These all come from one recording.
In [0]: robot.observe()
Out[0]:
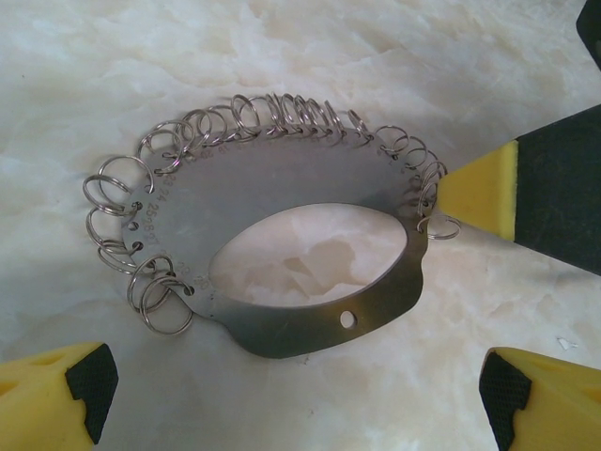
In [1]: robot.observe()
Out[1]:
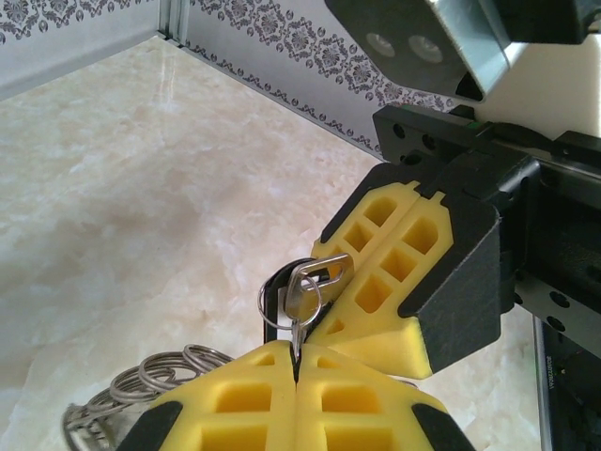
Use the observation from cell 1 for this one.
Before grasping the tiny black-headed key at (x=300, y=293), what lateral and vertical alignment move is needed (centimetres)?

Right by 0.1 cm and up by 0.7 cm.

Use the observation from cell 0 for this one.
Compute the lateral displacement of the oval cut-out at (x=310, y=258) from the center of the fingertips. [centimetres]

Right by 0.6 cm.

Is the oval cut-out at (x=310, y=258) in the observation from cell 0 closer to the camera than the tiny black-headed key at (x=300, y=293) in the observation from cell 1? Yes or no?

No.

